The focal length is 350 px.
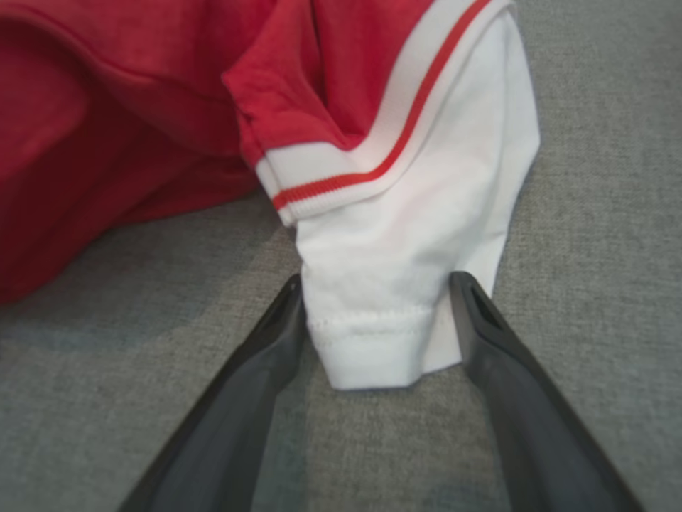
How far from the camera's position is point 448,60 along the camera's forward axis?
9.2 cm

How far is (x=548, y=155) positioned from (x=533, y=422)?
0.09 metres

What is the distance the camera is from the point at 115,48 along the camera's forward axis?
0.232 ft

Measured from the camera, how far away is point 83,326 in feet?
0.36

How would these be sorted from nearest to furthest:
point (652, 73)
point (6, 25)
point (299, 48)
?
point (6, 25) < point (299, 48) < point (652, 73)

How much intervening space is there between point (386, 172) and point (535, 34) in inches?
4.97

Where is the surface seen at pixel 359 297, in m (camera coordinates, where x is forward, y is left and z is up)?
(0.084, -0.004, -0.010)

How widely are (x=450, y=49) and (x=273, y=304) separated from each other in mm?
83

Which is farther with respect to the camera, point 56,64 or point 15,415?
point 15,415

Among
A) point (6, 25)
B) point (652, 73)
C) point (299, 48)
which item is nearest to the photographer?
point (6, 25)

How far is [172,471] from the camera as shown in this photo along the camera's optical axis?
0.184ft

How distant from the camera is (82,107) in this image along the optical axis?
7.8 centimetres

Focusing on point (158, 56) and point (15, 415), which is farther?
point (15, 415)

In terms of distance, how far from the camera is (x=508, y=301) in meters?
0.09

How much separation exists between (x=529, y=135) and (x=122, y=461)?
0.469 ft

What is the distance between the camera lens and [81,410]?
0.316ft

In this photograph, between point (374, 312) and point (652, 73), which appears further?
point (652, 73)

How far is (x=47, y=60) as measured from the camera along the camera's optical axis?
0.07 m

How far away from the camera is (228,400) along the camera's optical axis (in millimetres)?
67

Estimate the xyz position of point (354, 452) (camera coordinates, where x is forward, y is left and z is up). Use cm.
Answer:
(7.9, -0.3, -4.5)

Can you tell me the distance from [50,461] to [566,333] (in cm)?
13.6

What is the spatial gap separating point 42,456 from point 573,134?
186mm

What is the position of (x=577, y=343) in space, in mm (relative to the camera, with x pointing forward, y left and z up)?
(80, -57, -21)
